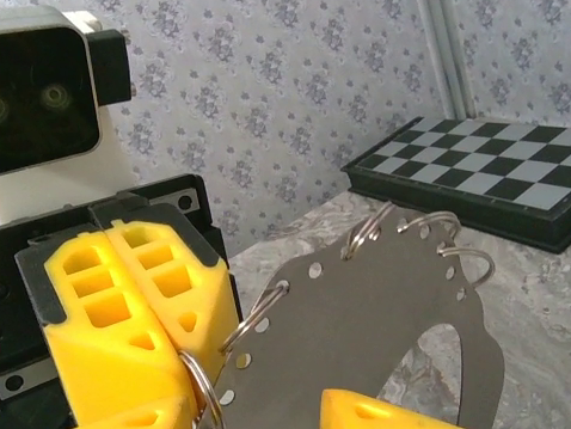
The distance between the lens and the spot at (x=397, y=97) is 84.9 centimeters.
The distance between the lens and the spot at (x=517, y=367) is 40.3 centimeters.
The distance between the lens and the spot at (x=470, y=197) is 57.1 centimeters.
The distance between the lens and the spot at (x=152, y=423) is 7.5 centimeters.
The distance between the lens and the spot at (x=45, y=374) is 16.3 centimeters.
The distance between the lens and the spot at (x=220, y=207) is 78.1 centimeters.
